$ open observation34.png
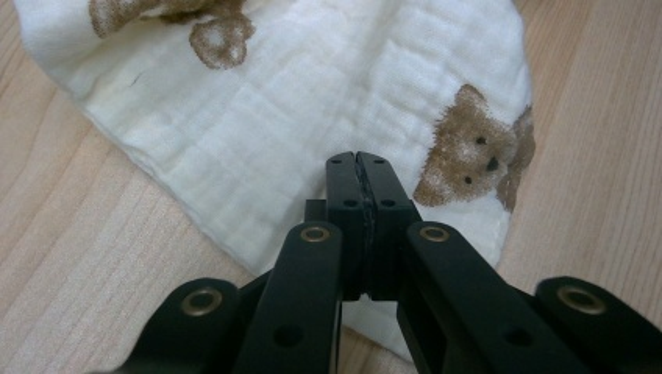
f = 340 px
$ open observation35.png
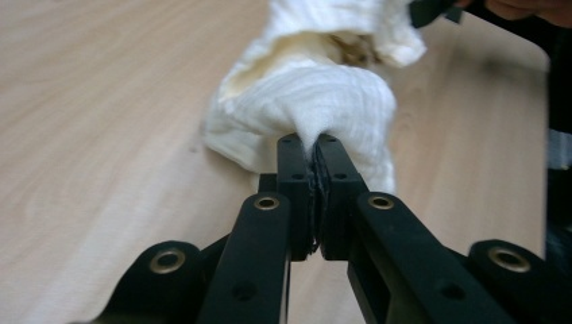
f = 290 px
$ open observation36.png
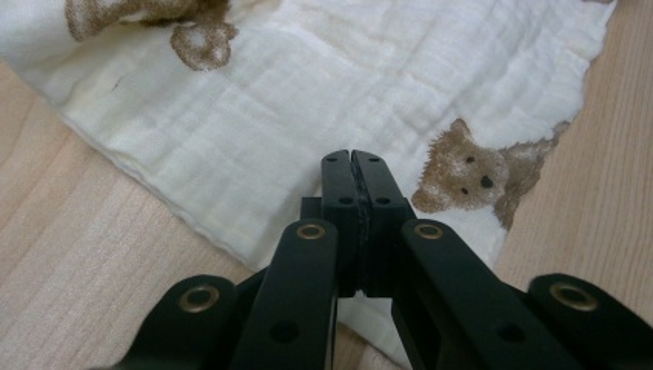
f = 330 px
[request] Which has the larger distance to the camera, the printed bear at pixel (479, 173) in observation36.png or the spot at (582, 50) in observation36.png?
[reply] The spot at (582, 50) in observation36.png is farther.
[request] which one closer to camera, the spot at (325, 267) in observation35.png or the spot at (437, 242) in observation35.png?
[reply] The spot at (437, 242) in observation35.png is closer.
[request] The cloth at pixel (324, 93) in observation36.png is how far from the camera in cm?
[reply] 12.4cm.
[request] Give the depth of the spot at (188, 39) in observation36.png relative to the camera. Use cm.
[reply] Depth: 12.4cm.
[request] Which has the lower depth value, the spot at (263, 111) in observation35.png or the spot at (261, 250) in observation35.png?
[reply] Going with the spot at (261, 250) in observation35.png.
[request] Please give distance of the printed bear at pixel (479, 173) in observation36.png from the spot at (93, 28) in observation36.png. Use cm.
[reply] Straight line: 14.4cm.
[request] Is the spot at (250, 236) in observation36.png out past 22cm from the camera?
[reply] Nope
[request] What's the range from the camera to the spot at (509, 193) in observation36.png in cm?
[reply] About 12.1cm from the camera.
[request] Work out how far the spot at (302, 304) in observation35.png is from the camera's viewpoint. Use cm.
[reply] I'd say 15.4cm.
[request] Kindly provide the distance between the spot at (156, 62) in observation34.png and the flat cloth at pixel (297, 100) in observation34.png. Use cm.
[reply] Roughly 4.4cm.
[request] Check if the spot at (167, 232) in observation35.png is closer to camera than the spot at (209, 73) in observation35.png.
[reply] Yep
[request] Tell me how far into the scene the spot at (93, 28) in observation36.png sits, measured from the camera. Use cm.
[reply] Maybe 11.1cm.
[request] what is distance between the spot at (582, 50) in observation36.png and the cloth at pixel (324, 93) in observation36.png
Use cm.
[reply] Roughly 12.5cm.
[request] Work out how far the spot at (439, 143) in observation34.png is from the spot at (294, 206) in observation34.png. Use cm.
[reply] Roughly 4.7cm in a straight line.
